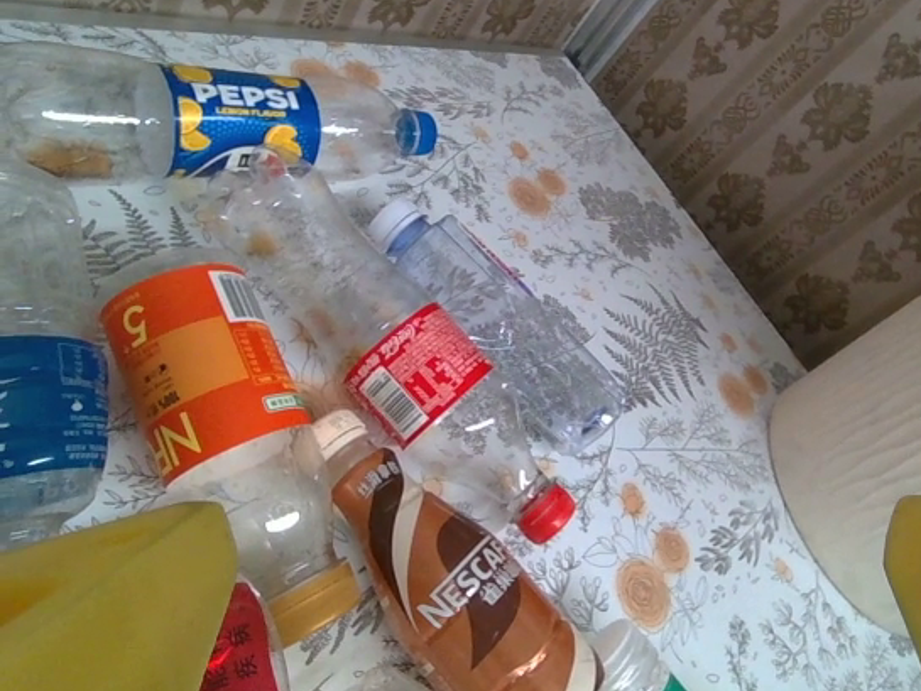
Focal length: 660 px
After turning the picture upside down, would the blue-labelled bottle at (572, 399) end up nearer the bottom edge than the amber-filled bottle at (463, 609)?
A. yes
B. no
A. yes
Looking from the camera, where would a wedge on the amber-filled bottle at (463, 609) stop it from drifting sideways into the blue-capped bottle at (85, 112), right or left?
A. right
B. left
B. left
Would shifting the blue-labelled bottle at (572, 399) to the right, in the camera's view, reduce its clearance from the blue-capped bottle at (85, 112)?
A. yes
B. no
B. no
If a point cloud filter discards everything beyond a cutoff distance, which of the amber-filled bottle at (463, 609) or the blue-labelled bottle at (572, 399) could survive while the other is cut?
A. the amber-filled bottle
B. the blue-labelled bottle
A. the amber-filled bottle
